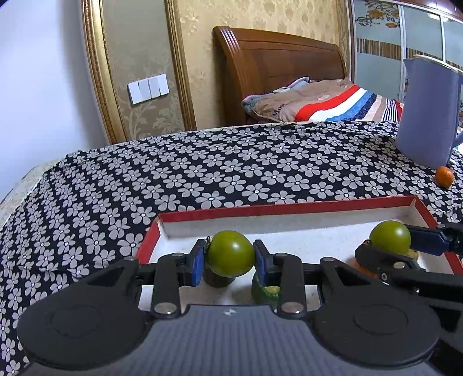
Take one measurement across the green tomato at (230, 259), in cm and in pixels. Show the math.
Actual span ≈ 3.1 cm
Edge pixels: (230, 230), (230, 277)
Apparent span = 277 - 230 = 47 px
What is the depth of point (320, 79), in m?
1.549
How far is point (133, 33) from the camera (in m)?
0.618
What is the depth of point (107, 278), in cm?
7.8
